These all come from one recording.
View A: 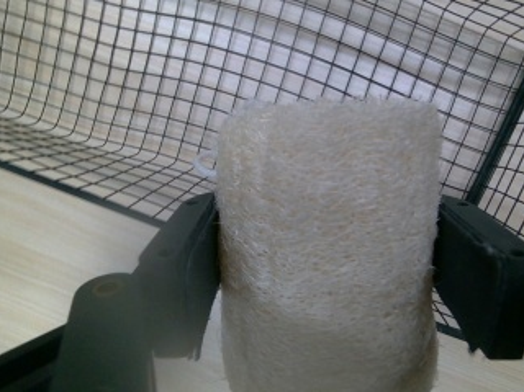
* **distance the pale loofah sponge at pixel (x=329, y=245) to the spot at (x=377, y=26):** 0.174 metres.
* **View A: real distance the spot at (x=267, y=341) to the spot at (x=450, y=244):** 0.050 metres.
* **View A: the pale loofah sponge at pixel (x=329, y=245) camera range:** 0.077 metres.
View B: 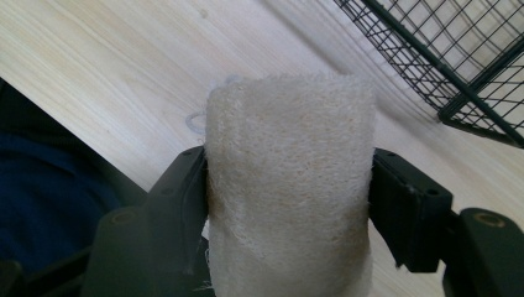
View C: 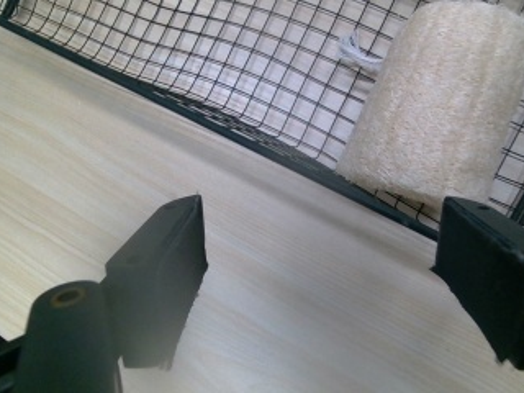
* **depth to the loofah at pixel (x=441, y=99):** 0.127 metres.
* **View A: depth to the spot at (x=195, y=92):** 0.235 metres.
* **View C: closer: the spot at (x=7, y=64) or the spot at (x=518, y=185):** The spot at (x=518, y=185).
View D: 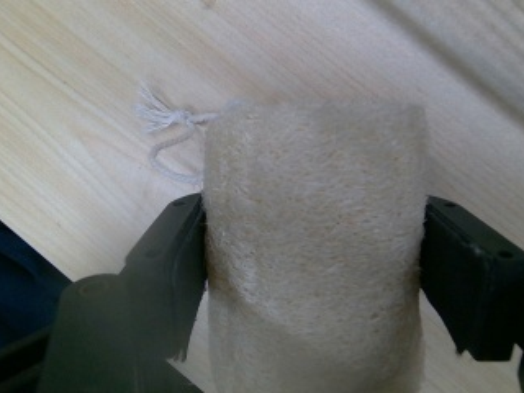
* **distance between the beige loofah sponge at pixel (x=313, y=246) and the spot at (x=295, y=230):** 0.005 metres.
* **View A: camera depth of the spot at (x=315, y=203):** 0.076 metres.
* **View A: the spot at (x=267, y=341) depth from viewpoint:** 0.085 metres.
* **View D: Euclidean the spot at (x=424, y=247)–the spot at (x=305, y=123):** 0.044 metres.
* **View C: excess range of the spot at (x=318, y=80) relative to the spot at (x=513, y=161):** 0.032 metres.
